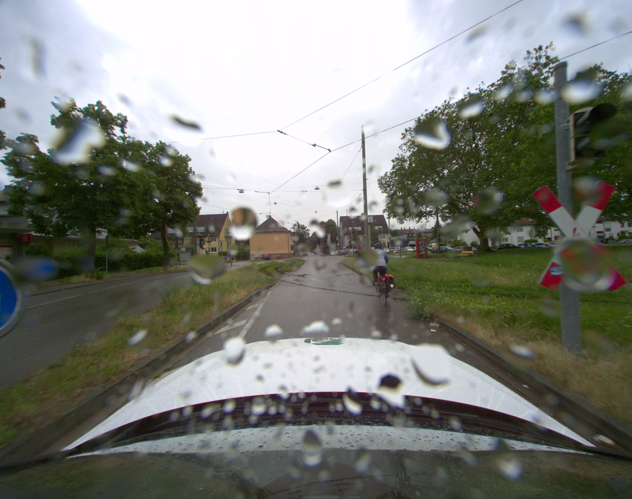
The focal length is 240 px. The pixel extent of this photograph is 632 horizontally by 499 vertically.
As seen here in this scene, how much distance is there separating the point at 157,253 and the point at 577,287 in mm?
35080

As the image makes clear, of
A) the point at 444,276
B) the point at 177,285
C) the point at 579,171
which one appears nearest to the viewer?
the point at 177,285

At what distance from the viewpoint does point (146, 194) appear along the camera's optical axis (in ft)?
54.9

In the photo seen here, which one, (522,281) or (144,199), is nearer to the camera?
(522,281)

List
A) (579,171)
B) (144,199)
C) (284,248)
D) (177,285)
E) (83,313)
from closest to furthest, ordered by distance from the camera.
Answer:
(83,313) < (177,285) < (579,171) < (144,199) < (284,248)

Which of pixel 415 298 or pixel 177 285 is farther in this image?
pixel 177 285

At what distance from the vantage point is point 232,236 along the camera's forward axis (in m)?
69.6

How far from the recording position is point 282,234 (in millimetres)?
60515

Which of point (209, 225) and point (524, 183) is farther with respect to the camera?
point (209, 225)

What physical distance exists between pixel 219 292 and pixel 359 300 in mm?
4230

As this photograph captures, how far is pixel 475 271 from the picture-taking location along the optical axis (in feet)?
30.3

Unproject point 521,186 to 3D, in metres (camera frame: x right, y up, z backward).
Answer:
(13.52, 4.10, -15.91)

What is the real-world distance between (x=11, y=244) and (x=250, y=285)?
20.0 m

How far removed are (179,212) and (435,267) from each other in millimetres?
21417

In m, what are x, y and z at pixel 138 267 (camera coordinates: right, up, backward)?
(-19.59, -2.04, -25.49)

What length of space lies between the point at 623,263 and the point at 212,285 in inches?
584

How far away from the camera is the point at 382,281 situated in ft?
19.7

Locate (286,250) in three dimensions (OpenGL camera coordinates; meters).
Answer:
(-8.79, -0.58, -60.60)

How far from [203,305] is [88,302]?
159 inches

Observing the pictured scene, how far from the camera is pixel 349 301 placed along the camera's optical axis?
22.1ft

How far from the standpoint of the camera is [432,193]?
29.2 meters

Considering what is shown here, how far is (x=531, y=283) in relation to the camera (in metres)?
7.03

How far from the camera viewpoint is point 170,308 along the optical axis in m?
5.58
